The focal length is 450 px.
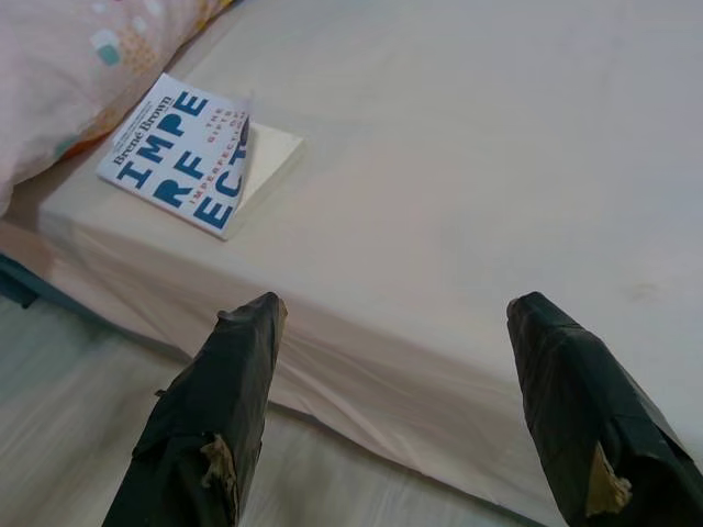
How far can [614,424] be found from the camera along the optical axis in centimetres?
6.3

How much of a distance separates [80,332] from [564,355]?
99.6 centimetres

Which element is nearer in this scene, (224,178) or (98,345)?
(224,178)

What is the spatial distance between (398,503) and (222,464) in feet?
2.207

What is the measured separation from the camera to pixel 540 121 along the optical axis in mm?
473

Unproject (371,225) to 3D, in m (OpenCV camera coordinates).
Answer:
(0.020, -0.029, 0.403)

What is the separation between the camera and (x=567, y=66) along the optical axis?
533 mm

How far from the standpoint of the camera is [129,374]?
2.721 ft

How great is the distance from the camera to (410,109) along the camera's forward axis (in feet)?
1.635

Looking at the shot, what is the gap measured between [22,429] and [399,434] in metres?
0.742

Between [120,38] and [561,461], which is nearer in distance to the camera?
[561,461]

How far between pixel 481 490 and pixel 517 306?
0.411 m

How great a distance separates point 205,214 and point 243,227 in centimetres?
3.9

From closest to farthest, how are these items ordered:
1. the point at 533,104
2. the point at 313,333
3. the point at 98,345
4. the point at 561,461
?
the point at 561,461 < the point at 313,333 < the point at 533,104 < the point at 98,345

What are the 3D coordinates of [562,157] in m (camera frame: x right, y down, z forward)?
(0.211, -0.099, 0.438)

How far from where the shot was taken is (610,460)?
0.207 feet

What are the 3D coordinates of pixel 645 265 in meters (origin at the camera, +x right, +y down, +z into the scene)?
(0.240, 0.006, 0.359)

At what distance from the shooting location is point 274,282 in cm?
38.0

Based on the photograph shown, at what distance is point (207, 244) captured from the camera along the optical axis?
40.8cm

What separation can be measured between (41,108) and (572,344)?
20.77 inches

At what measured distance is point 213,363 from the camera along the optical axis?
0.239ft

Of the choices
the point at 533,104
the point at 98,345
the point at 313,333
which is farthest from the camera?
the point at 98,345

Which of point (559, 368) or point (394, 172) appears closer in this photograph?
point (559, 368)
